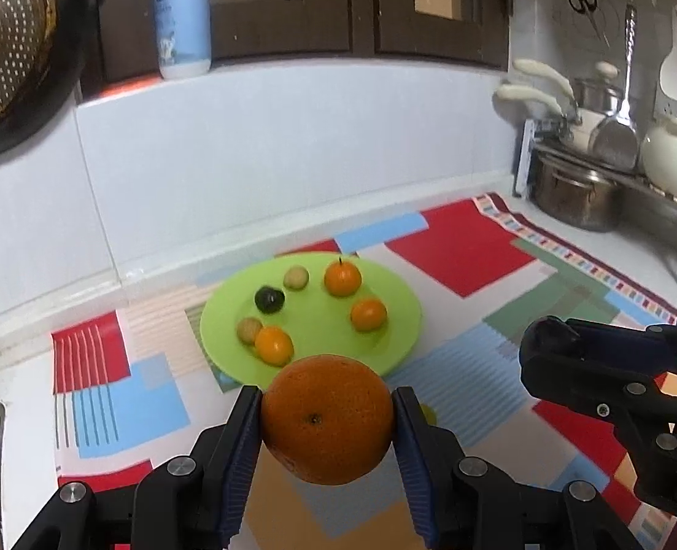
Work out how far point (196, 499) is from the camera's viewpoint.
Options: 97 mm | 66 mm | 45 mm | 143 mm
66 mm
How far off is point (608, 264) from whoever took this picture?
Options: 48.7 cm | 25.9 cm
48.7 cm
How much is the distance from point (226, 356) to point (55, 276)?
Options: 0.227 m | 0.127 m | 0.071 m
0.227 m
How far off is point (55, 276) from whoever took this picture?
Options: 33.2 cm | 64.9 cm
33.2 cm
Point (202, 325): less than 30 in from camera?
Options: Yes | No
Yes
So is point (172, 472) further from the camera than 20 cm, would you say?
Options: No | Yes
No
